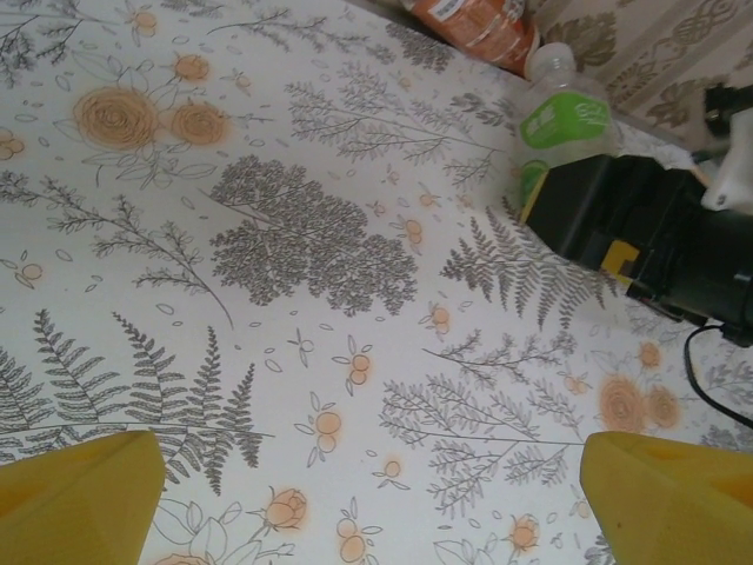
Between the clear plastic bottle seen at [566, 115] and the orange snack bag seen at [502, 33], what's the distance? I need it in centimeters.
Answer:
8.0cm
